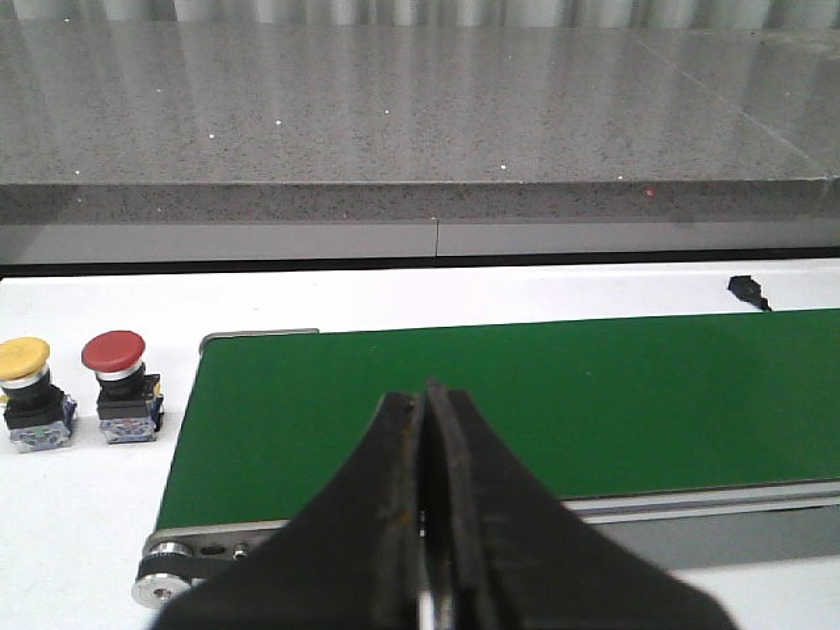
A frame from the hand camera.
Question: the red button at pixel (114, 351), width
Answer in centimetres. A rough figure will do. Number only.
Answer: 4

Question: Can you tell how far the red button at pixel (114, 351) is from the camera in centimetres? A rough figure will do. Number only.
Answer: 42

